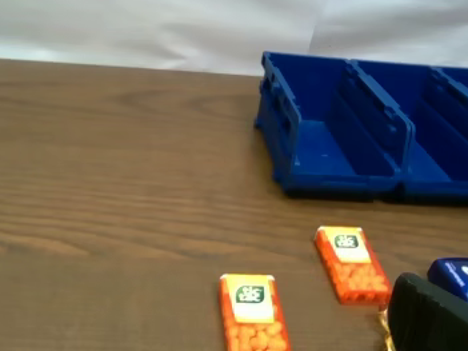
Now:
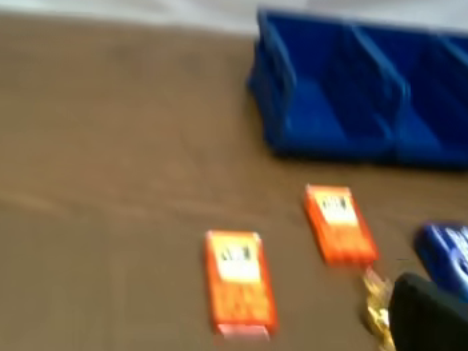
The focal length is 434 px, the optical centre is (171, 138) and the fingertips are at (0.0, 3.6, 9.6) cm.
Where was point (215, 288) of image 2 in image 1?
[230, 330]
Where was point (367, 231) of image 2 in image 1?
[380, 269]
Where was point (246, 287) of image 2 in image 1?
[261, 328]
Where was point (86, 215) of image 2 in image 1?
[99, 259]
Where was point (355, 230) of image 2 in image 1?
[368, 268]
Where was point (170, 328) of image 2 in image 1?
out of view
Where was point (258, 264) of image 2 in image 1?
[272, 305]
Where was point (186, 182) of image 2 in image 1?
[197, 224]
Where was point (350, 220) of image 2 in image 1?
[363, 259]
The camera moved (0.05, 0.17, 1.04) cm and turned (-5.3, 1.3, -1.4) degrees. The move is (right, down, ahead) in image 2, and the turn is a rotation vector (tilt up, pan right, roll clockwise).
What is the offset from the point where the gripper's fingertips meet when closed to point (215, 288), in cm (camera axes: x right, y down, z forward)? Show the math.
Match in image 1: (230, 330)
Lens distortion: small
With the camera's turn undone = (230, 330) rotated by (5.3, -1.3, 1.4) degrees = (214, 285)
Parallax in y = 285 - 288 = -3 px, too small to triangulate
Depth by eye ≈ 26.8 cm
Right of the camera = (x - centre x) · depth / focal length = (215 - 171) · 26.8 / 434 = 2.7 cm
Down from the camera = (y - centre y) · depth / focal length = (288 - 138) · 26.8 / 434 = 9.3 cm
Offset = (right, down, depth) - fingertips = (2.7, 9.3, 26.8) - (0.0, 3.6, 9.6) = (2.7, 5.7, 17.2) cm
Between the fingers? no
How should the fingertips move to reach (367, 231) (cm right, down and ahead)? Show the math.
Match in image 1: (380, 269)
Lens distortion: small
With the camera's turn undone = (380, 269) rotated by (5.3, -1.3, 1.4) degrees = (361, 230)
Parallax in x = 361 - 367 = -6 px, too small to triangulate
Depth by eye ≈ 31.6 cm
Right of the camera = (x - centre x) · depth / focal length = (367 - 171) · 31.6 / 434 = 14.3 cm
Down from the camera = (y - centre y) · depth / focal length = (231 - 138) · 31.6 / 434 = 6.8 cm
Offset = (right, down, depth) - fingertips = (14.3, 6.8, 31.6) - (0.0, 3.6, 9.6) = (14.3, 3.2, 22.0) cm
Between the fingers? no
